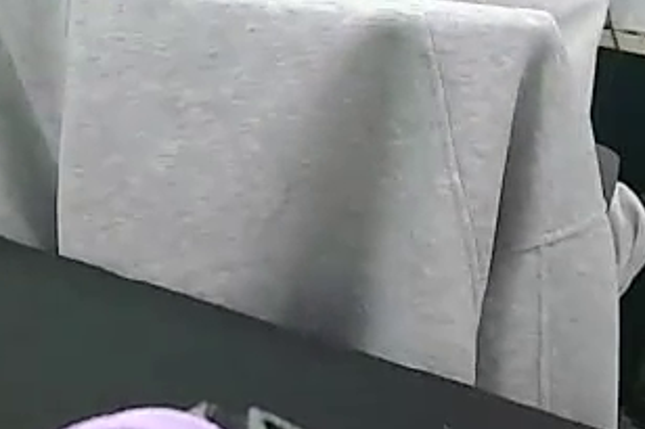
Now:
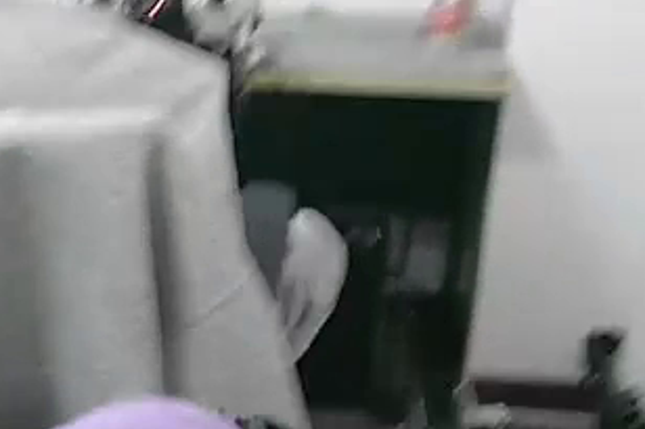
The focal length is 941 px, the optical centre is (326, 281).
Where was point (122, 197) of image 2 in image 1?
[490, 97]
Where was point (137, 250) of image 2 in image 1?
[491, 156]
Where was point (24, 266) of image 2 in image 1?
[372, 152]
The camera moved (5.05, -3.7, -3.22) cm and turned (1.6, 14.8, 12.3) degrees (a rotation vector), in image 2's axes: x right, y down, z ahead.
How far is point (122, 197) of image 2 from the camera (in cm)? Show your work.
Match in image 1: (490, 97)
Lens distortion: small
Corrected for the turn = (490, 97) rotated by (-1.6, -14.8, -12.3) degrees = (207, 121)
Disparity in x = 207 - 122 = 85 px
Pixels from centre = 207 - 326 = -119 px
Depth = (focal length · move right - pixels from centre · move ahead) / disparity = (941 · 5.05 - (-119) · (-3.22)) / 85 = (4752.05 - 383.18) / 85 = 4368.87 / 85 = 51.4 cm
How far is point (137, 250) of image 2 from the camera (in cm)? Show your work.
Match in image 1: (491, 156)
Lens distortion: small
Corrected for the turn = (491, 156) rotated by (-1.6, -14.8, -12.3) degrees = (221, 178)
Disparity in x = 221 - 137 = 84 px
Pixels from centre = 221 - 326 = -105 px
Depth = (focal length · move right - pixels from centre · move ahead) / disparity = (941 · 5.05 - (-105) · (-3.22)) / 84 = (4752.05 - 338.1) / 84 = 4413.95 / 84 = 52.5 cm
